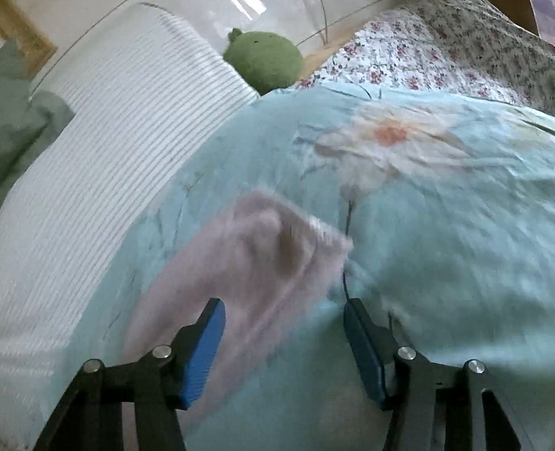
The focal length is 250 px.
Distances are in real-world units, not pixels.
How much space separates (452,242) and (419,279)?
3.0cm

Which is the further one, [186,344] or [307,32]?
[307,32]

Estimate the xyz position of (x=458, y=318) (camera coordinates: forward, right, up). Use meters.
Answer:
(0.094, 0.088, -0.044)

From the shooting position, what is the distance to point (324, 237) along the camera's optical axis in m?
0.149

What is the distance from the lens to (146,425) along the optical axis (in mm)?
43

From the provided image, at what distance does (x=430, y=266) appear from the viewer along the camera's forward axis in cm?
11.7

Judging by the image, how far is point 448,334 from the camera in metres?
0.092

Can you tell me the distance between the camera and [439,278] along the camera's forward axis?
0.363 feet

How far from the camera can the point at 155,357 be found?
73mm

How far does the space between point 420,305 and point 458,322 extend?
2.3 centimetres

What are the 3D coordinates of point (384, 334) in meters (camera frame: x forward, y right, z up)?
(0.084, 0.041, -0.041)

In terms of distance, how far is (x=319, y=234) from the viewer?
5.96 inches

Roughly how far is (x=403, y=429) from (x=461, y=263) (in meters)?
0.099

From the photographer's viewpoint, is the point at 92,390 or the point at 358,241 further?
the point at 358,241

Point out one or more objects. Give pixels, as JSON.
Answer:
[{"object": "teal quilt", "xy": [471, 223]}, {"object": "striped pillow", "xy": [93, 182]}, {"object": "green plush", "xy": [263, 60]}]

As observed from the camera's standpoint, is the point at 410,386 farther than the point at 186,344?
No

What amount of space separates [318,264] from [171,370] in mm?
97

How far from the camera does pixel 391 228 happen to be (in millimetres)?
141
